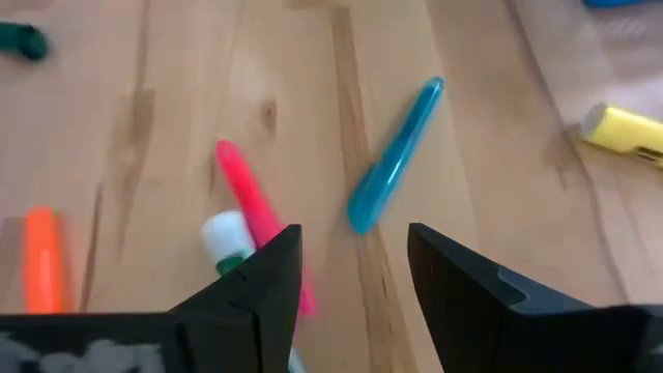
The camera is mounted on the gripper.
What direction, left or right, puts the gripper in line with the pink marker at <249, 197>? Left.
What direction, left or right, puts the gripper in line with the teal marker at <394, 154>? Right.
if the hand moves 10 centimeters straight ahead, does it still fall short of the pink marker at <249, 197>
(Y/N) N
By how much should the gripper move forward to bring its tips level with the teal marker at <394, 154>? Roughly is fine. 6 centimeters or so.
